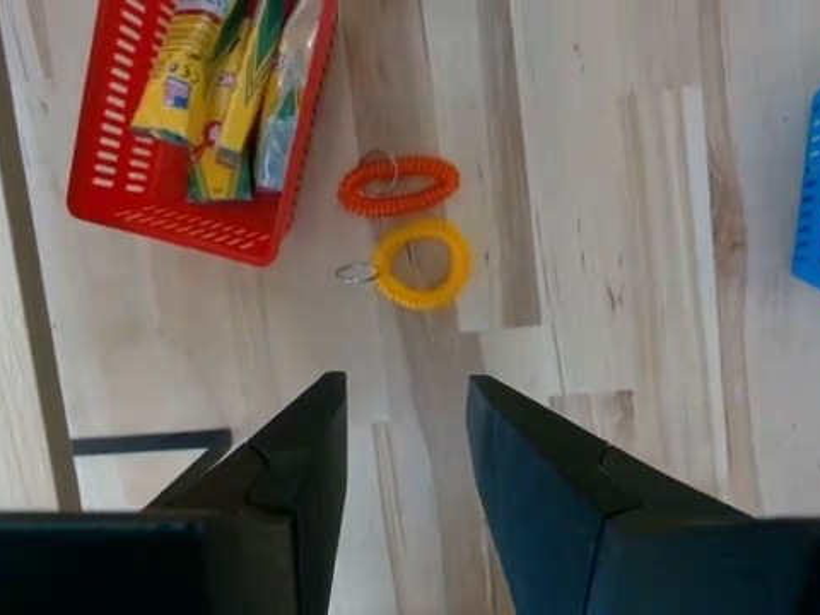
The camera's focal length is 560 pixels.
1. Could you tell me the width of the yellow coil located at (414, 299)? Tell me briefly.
Approximately 5.2 cm.
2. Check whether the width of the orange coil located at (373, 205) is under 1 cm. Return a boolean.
False
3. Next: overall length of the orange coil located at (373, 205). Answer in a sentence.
It comes to about 6.5 cm.
